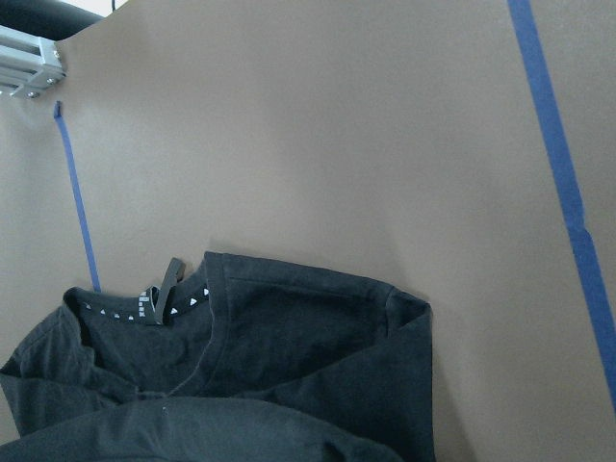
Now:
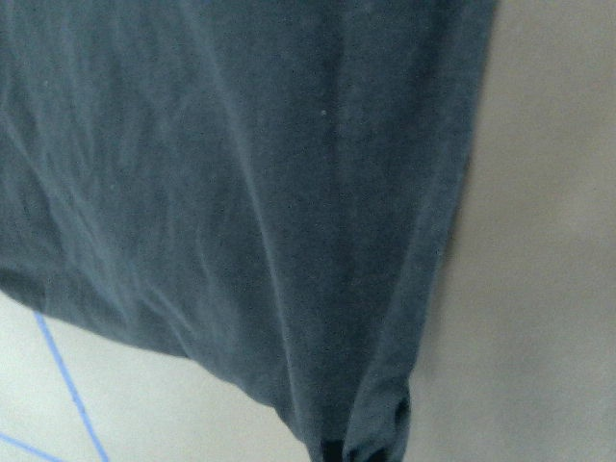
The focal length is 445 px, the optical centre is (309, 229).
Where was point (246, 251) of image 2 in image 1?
out of view
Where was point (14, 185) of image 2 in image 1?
out of view
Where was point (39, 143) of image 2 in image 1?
out of view
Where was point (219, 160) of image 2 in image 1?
out of view
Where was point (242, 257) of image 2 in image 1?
out of view
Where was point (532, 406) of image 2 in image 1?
out of view
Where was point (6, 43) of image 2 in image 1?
out of view
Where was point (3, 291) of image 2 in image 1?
out of view
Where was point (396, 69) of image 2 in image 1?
out of view
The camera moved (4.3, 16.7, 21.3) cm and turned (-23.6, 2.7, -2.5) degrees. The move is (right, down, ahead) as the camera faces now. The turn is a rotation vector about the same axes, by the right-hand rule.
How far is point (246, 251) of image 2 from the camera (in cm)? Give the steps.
In image 1: out of view, so can't triangulate
Depth by eye ≈ 19.0 cm
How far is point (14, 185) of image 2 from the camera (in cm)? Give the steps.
In image 1: out of view, so can't triangulate
Depth by eye ≈ 26.9 cm
